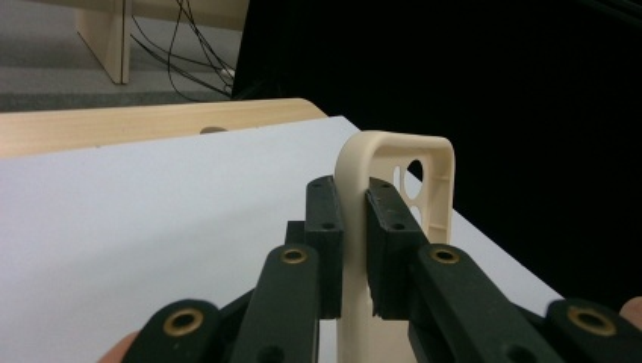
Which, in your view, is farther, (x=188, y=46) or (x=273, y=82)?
(x=188, y=46)

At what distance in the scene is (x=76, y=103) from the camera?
4.375 ft

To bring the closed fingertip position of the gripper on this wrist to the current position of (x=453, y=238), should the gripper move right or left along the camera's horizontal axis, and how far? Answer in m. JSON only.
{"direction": "right", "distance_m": 0.170}

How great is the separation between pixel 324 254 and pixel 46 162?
1.074ft

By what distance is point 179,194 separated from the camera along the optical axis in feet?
1.067

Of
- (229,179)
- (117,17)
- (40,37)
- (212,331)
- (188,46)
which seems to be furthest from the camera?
(188,46)

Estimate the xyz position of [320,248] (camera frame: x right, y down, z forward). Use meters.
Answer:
(0.000, 0.016, 0.079)

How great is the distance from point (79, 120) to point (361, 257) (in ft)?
1.350

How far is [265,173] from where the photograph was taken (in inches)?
15.78

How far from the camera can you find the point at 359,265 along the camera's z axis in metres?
0.097

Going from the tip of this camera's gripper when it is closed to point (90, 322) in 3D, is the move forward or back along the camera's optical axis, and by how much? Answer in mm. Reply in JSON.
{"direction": "forward", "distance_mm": 100}

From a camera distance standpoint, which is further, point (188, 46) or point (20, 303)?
point (188, 46)

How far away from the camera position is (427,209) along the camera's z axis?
0.188 meters

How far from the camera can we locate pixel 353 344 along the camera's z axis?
0.101 metres

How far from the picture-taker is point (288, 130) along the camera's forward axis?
19.50 inches

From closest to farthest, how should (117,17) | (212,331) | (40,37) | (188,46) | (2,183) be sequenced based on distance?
(212,331)
(2,183)
(117,17)
(40,37)
(188,46)

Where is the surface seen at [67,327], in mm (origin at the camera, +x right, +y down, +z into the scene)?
(-161, 93, 207)

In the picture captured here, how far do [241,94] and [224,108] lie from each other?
3.259 ft

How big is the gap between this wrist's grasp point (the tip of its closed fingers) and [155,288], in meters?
0.203

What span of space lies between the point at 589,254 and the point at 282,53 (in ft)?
4.044

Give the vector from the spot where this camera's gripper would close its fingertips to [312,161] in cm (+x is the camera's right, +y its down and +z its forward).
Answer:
(-2.0, -3.6, 34.4)

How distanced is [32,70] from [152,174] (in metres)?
1.558

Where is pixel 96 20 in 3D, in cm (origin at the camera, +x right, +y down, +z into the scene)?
(-103.8, -74.8, 150.7)

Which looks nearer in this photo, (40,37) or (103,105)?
(103,105)

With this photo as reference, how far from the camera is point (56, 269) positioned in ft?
0.753

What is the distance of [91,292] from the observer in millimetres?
227

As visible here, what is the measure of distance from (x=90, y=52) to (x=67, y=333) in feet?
6.270
